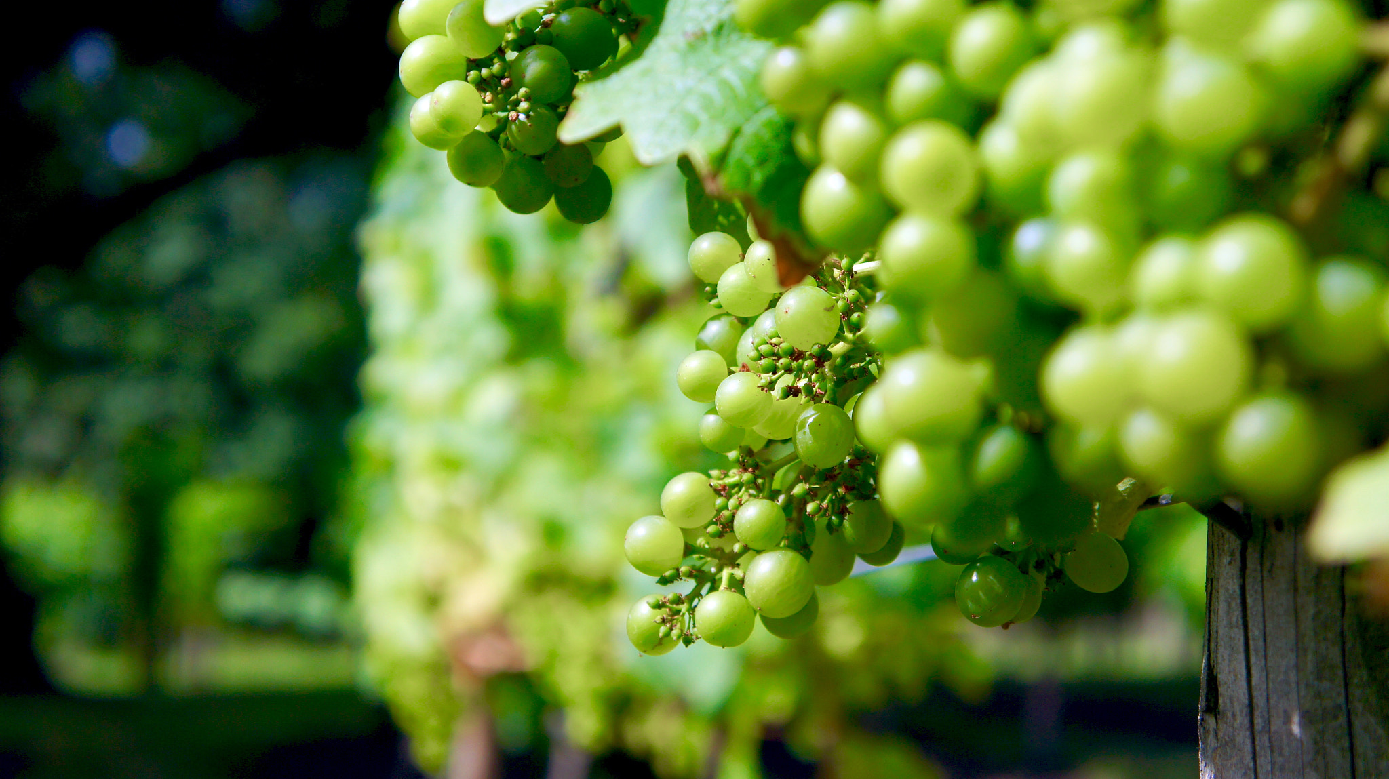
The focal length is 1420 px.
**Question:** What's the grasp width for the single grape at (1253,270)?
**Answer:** 1.4 cm

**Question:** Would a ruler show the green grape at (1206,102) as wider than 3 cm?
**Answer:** no

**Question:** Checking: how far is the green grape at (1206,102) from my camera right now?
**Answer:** 17.3 cm

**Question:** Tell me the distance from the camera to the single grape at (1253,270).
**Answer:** 16.7 cm

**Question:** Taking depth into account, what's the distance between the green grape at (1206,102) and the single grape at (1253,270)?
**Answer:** 2.2 cm

